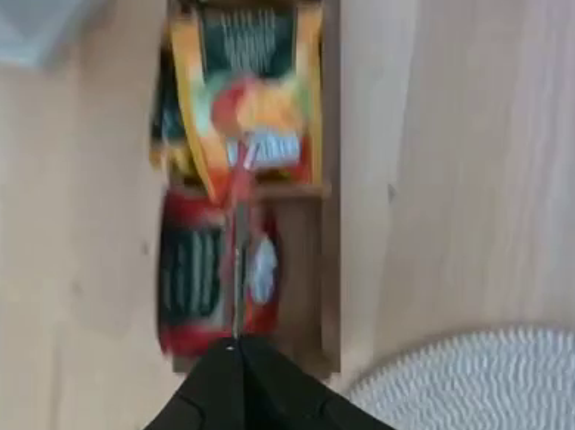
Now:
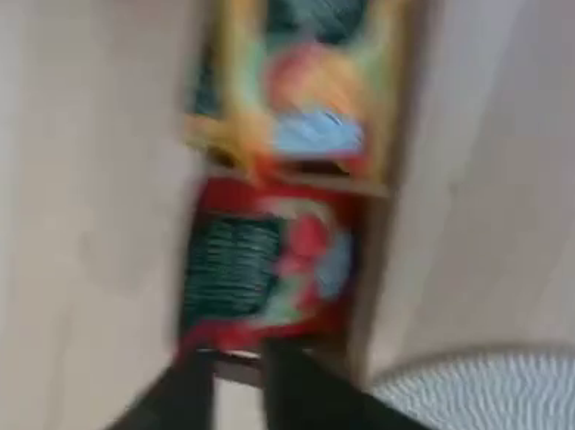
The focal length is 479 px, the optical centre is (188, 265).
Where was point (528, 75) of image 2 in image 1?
[431, 94]
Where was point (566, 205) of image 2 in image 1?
[488, 193]
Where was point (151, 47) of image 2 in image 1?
[121, 111]
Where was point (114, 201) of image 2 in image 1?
[97, 246]
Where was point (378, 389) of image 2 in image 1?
[361, 389]
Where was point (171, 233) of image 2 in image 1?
[152, 268]
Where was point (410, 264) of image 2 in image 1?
[368, 264]
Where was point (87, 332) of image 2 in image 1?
[79, 377]
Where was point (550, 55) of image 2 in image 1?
[444, 76]
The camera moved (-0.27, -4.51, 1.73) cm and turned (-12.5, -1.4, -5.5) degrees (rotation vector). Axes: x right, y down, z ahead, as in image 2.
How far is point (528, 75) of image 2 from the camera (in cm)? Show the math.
Match in image 1: (431, 94)
Lens distortion: small
Without the rotation = (431, 94) rotated by (12.5, 1.4, 5.5) degrees = (496, -10)
Disparity in y = -10 - 75 = -85 px
Pixels from centre = -10 - 265 = -275 px
Depth = (focal length · move down - pixels from centre · move ahead) / disparity = (479 · (-4.51) - (-275) · 1.73) / (-85) = (-2160.29 - (-475.75)) / (-85) = -1684.54 / (-85) = 19.8 cm
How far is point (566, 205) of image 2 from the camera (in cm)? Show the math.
Match in image 1: (488, 193)
Lens distortion: too large to triangulate
Estimated depth ≈ 20.4 cm
